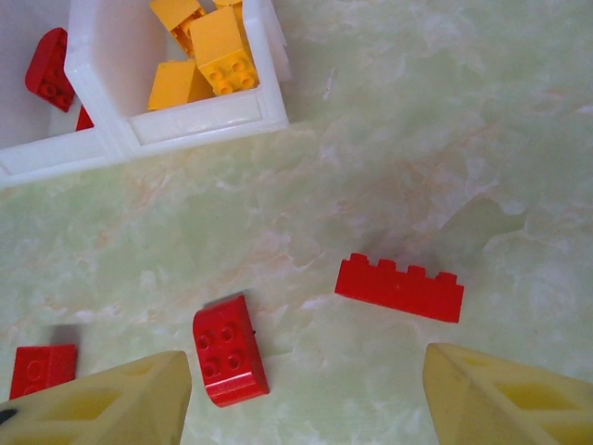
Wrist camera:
A person facing the same way as the camera: which side of the curved red lego near (x=231, y=350) is the square red lego near (x=44, y=368) on for them, left or right? Return JSON. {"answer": "left"}
If a vertical line swept across the image from left to right, which would it hit last: the curved red lego near (x=231, y=350) or the long red lego near (x=399, y=288)? Return JSON. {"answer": "the long red lego"}
Right or left: which direction should I push the long red lego near (x=399, y=288) to close its gap with the photo's centre line? Return JSON. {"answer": "left"}
If this image is rotated 90 degrees counterclockwise, would the square red lego near (x=44, y=368) end up below or above the gripper? Return JSON. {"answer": "below"}
